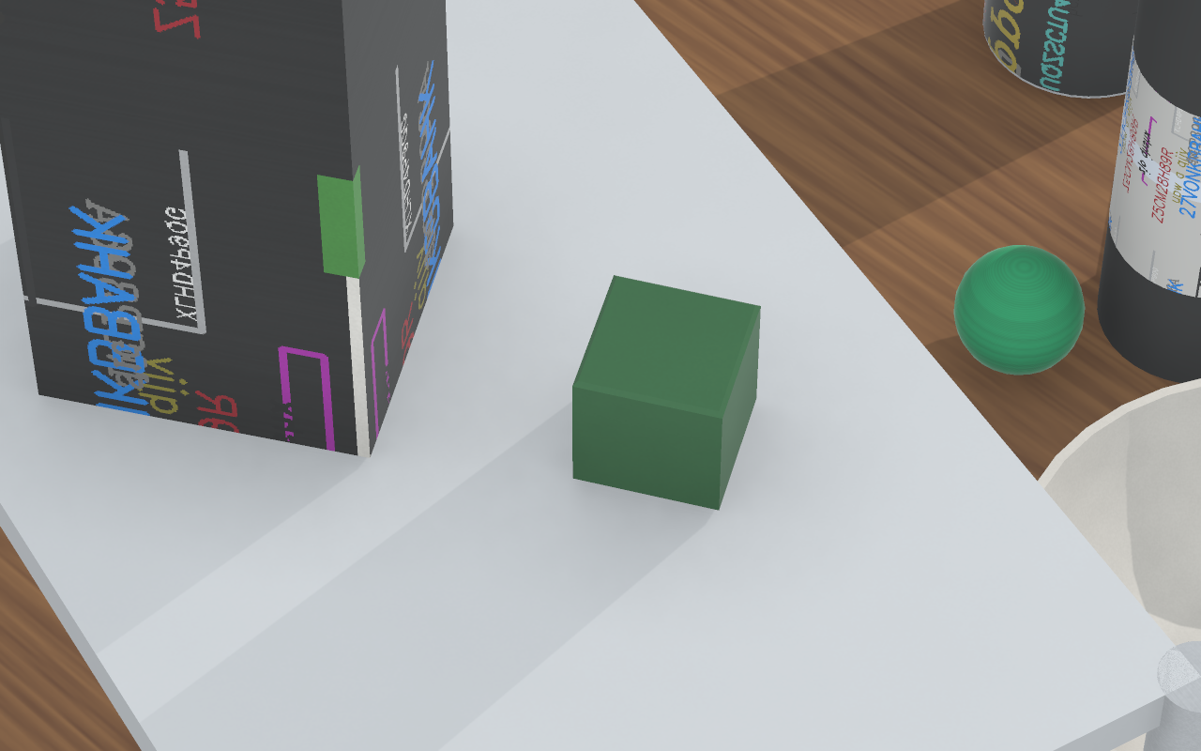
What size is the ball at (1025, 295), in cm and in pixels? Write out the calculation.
Real size ≈ 3.9 cm
Opposite edges: (990, 367), (1048, 251)
Apparent size = sqrt((1048 - 990)^2 + (367 - 251)^2) = 130 px
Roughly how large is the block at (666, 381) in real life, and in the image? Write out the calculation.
Real size ≈ 4.5 cm
Opposite edges: (642, 493), (686, 290)
Apparent size = sqrt((686 - 642)^2 + (493 - 290)^2) = 208 px
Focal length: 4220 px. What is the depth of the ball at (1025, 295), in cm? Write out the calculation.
Distance from the camera = focal length * real size / apparent size = 4220 * 3.9 / 130 = 126.6 cm
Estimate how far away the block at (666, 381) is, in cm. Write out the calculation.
Distance from the camera = focal length * real size / apparent size = 4220 * 4.5 / 208 = 91.3 cm
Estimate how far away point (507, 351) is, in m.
0.939
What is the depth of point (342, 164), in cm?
84.8
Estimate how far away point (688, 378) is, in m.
0.891
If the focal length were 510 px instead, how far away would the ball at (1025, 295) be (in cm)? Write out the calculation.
Distance from the camera = focal length * real size / apparent size = 510 * 3.9 / 130 = 15.3 cm
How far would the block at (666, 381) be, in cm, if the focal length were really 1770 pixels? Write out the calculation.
Distance from the camera = focal length * real size / apparent size = 1770 * 4.5 / 208 = 38.3 cm
